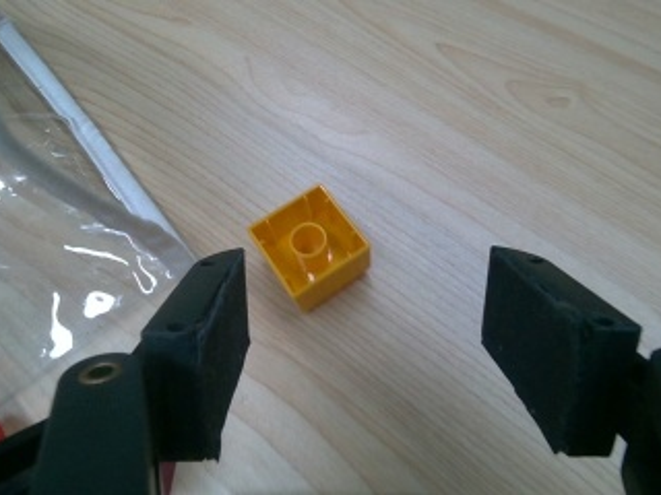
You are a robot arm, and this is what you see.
Out of the spot at 93,390 and the spot at 536,112, closest to the camera is the spot at 93,390.
The z-distance from the camera to the spot at 153,211 is 19 centimetres.
The picture puts the spot at 610,186 at a depth of 18 centimetres.
The spot at 89,153 sits 21 centimetres from the camera.
The spot at 593,372 is at a depth of 7 centimetres.
Seen from the camera, the spot at 85,273 lies at a depth of 18 centimetres.
Between the spot at 89,153 and the spot at 153,211, the distance is 5 centimetres.
